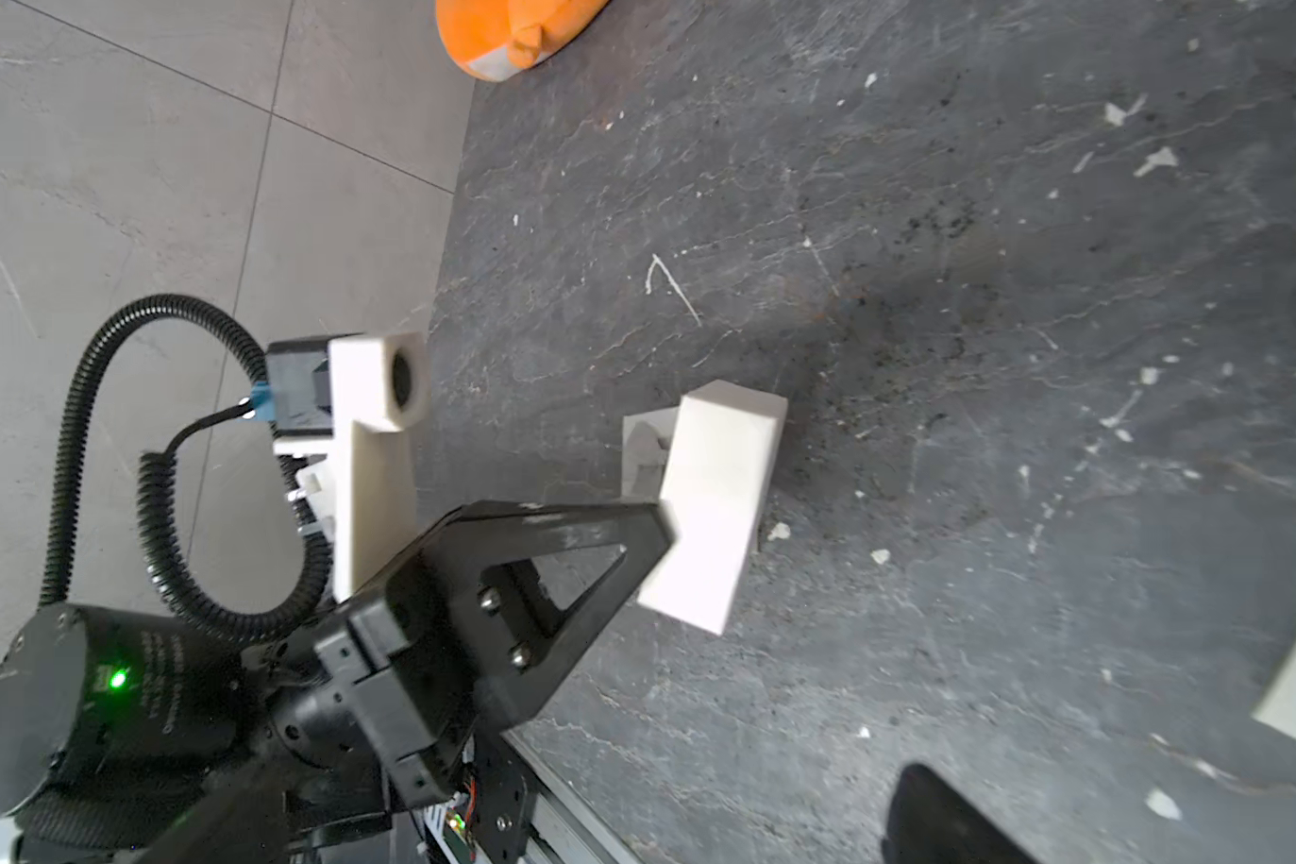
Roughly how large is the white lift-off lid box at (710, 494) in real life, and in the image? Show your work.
Physical size: about 7.5 cm
Edge pixels: (679, 618), (739, 386)
Apparent size = sqrt((739 - 679)^2 + (618 - 386)^2) = 240 px
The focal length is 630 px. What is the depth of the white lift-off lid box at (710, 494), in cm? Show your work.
Distance from the camera = focal length * physical size / apparent size = 630 * 7.5 / 240 = 19.7 cm
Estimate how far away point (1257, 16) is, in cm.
21.2
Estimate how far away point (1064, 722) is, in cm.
22.7
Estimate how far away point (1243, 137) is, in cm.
21.0
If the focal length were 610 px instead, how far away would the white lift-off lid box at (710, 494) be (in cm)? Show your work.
Distance from the camera = focal length * physical size / apparent size = 610 * 7.5 / 240 = 19.1 cm
